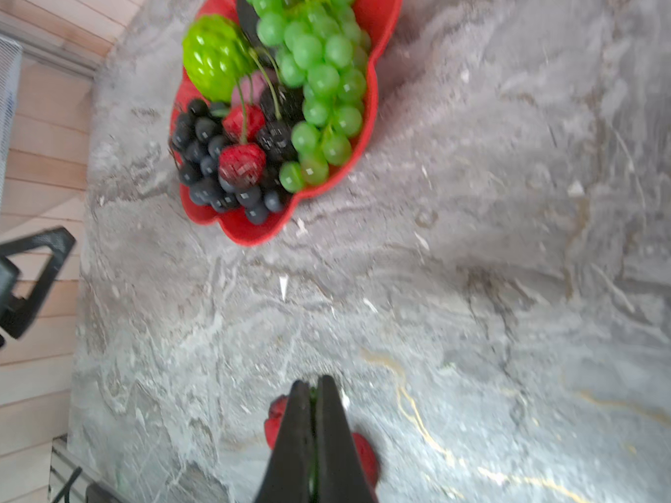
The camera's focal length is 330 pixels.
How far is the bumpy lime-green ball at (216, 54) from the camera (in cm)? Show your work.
Physical size ≈ 5.9 cm
Endpoints: (193, 83), (239, 27)
Size in pixels = √((239 − 193)² + (83 − 27)²) = 72 px
Distance from the camera = focal length × physical size ÷ size in pixels = 330 × 5.9 ÷ 72 = 27.0 cm
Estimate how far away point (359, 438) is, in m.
0.214
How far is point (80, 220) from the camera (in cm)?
72.2
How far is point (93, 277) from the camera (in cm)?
58.0
